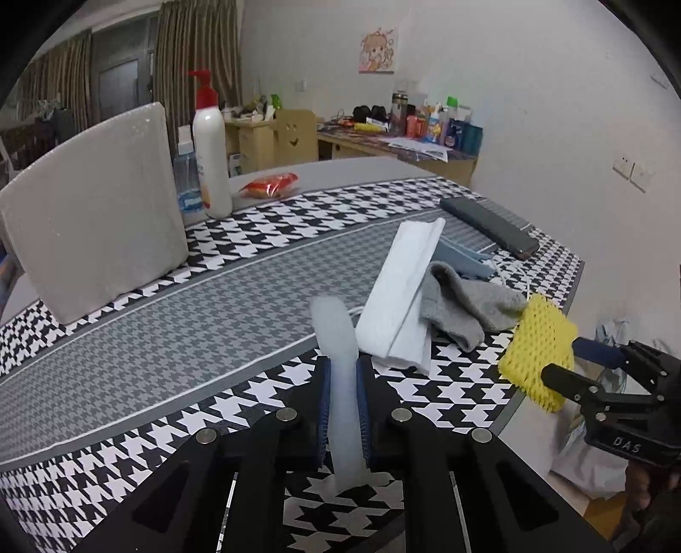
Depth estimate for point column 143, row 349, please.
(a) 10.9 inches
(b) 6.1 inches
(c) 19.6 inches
(b)
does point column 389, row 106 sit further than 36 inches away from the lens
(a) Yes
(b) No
(a)
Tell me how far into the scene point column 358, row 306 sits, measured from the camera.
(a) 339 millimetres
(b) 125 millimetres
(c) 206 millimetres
(c)
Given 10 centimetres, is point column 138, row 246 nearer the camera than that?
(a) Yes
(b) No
(b)
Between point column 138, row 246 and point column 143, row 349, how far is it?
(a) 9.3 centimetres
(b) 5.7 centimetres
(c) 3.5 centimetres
(a)
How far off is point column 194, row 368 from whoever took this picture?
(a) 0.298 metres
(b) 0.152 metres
(b)
